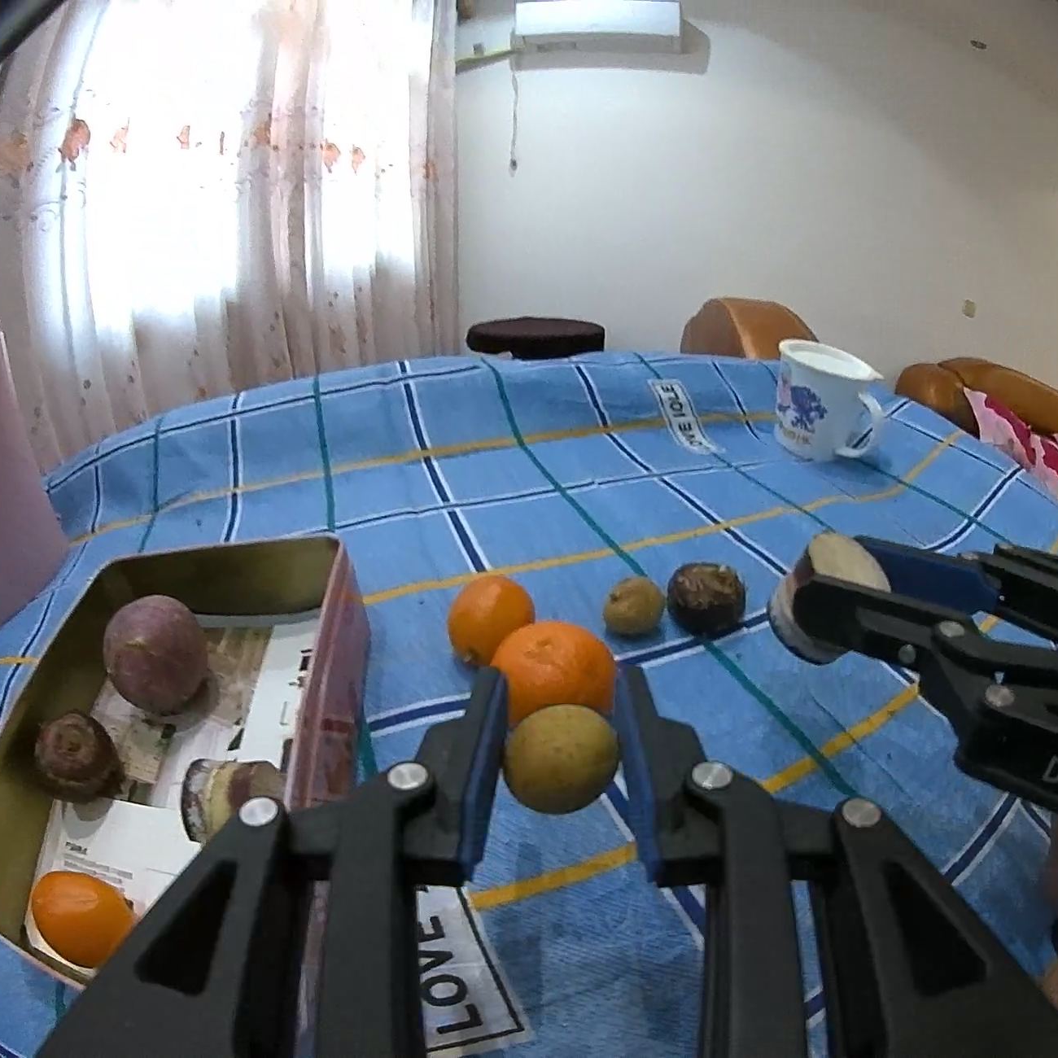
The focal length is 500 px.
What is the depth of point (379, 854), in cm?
5.9
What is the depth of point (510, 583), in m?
0.21
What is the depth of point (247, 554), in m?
0.20
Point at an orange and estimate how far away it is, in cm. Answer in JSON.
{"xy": [491, 608], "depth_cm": 19.9}
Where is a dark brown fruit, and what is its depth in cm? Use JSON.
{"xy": [707, 592], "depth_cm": 22.4}
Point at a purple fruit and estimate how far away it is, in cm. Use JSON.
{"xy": [156, 652], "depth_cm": 14.6}
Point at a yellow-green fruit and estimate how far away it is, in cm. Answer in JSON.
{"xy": [563, 754], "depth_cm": 10.0}
